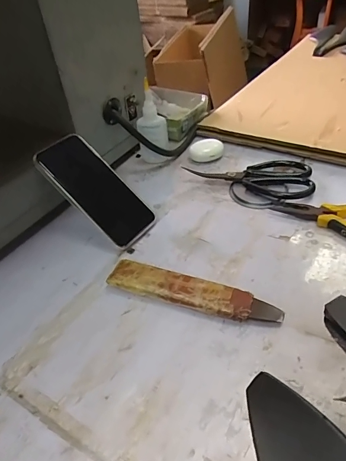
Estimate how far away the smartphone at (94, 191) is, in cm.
46.1
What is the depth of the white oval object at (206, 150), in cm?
58.5
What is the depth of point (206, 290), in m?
0.360
